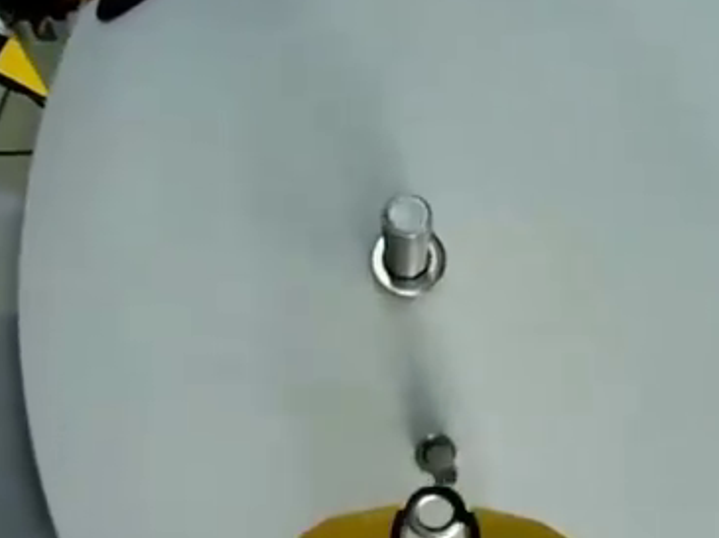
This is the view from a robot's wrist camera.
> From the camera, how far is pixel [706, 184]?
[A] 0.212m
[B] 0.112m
A
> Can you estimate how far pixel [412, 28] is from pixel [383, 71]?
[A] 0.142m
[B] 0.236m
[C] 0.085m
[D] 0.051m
D
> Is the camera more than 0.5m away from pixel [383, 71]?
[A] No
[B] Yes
A
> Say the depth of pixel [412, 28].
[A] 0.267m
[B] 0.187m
A
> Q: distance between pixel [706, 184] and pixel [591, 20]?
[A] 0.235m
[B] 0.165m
B
